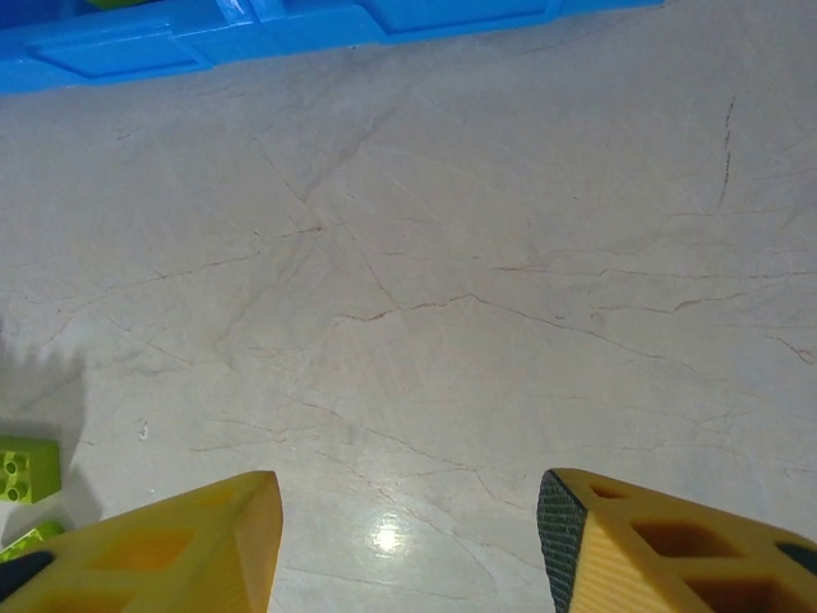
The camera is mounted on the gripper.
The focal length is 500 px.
Please say distance from gripper finger tip until the lime-green lego at column 29, row 471.
[A] 23.2 inches [B] 11.8 inches
[B] 11.8 inches
The blue tray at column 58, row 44: how far in front of the fingers, along the direction the hand points?
[A] 3.5 inches [B] 7.0 inches
[B] 7.0 inches
The blue tray, left or right of the fingertips, and how much?
[A] right 6.0 inches [B] left 6.0 inches
[B] left 6.0 inches
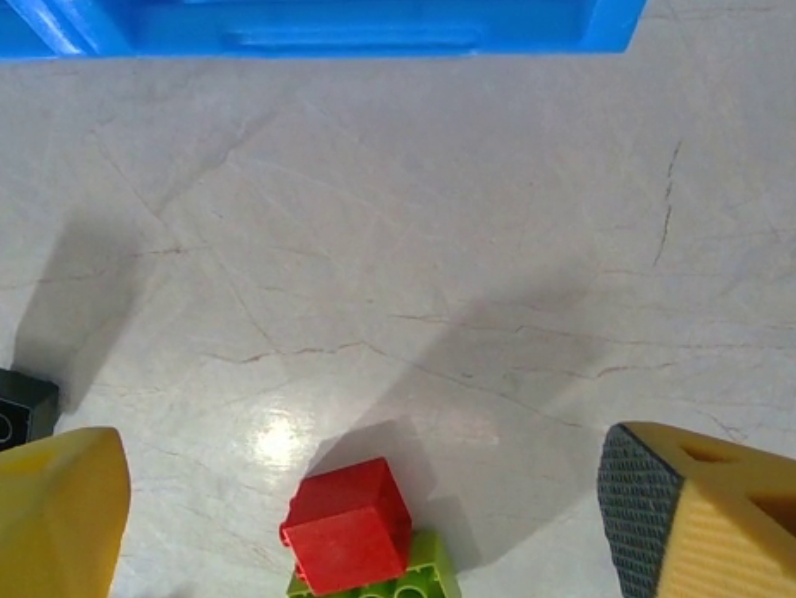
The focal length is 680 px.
Please say distance from gripper finger tip until the lime-green lego.
[A] 8.3 inches [B] 15.1 inches
[A] 8.3 inches
The black cube at column 11, row 407: how far in front of the fingers, along the direction the hand points?
[A] 5.5 inches [B] 9.5 inches [C] 16.4 inches
[A] 5.5 inches
The black cube at column 11, row 407, left or right of the fingertips, and how much?
[A] right 5.6 inches [B] left 5.6 inches
[B] left 5.6 inches
